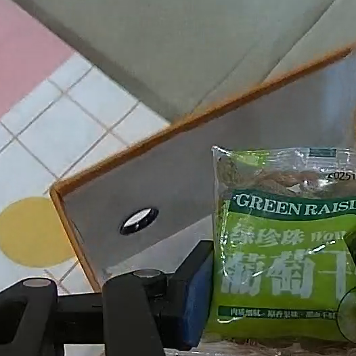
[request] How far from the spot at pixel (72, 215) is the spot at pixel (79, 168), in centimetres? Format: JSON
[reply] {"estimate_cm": 12.3}
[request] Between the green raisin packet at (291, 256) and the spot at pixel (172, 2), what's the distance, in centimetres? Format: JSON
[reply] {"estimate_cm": 31.0}
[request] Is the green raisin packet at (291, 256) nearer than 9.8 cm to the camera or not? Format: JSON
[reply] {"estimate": false}
